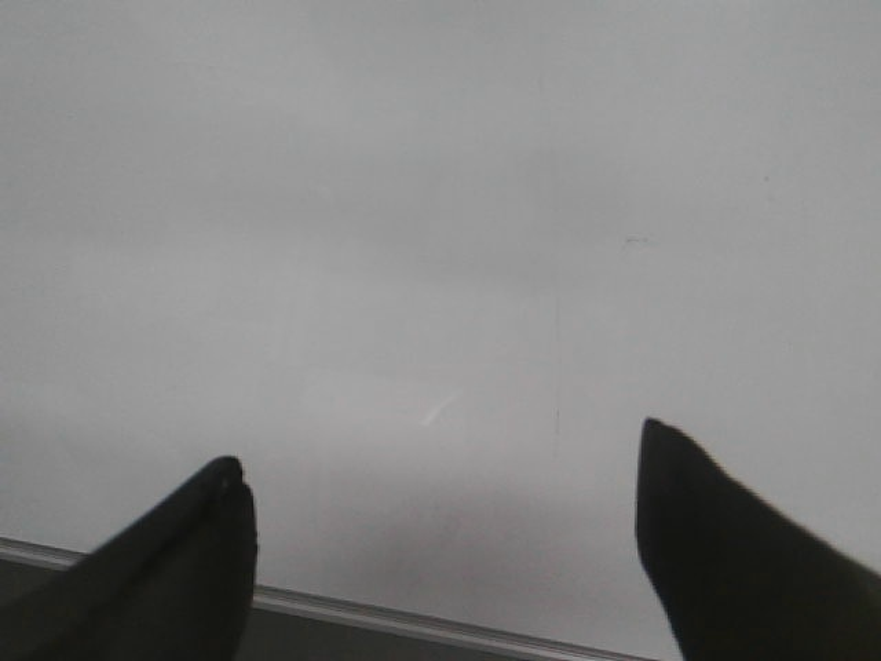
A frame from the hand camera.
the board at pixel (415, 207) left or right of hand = left
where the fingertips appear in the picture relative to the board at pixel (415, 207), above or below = below
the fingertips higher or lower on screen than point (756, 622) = higher
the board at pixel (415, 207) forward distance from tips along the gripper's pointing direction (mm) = 192
